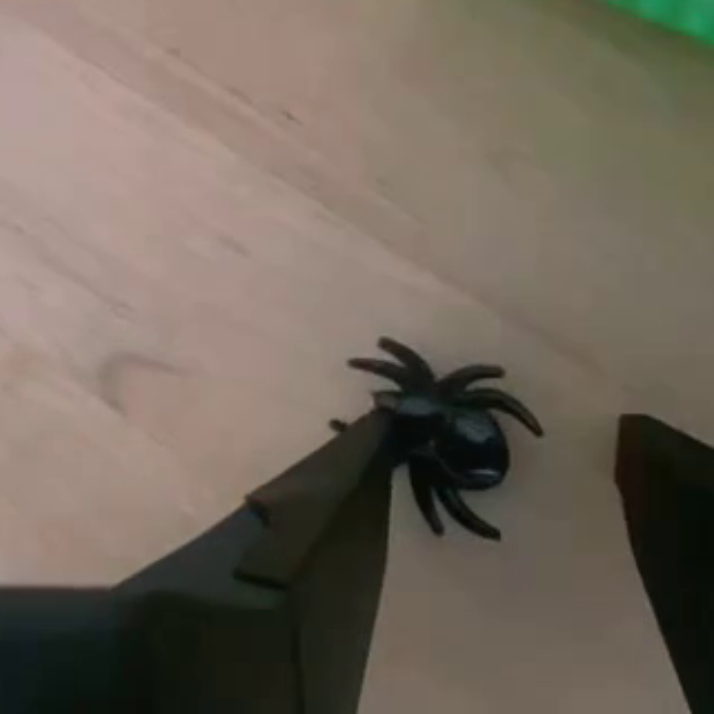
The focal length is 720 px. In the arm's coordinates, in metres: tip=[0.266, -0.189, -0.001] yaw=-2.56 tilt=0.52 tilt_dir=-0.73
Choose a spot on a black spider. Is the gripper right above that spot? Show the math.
Black spider: pixel (445, 441)
Spot straight below the gripper: (502, 440)
Gap right in the image: about -0.008 m
Gap up in the image: about 0.001 m
Image right, in the arm's axes = (cos(yaw), sin(yaw)) = (cos(-2.56), sin(-2.56)) = (-0.836, -0.549)
Image up, in the arm's axes = (-sin(yaw), cos(yaw)) = (0.549, -0.836)
Move = gap right * image right + gap up * image up = -0.008 * (-0.836, -0.549) + 0.001 * (0.549, -0.836) = (0.007, 0.004) m
Target = tip + move = (0.266, -0.189) + (0.007, 0.004) = (0.273, -0.185) m
Length of the move = sqrt(0.007^2 + 0.004^2) = 0.008 m
Lined up (within 0.02 m)? 0.008 < 0.02, so yes
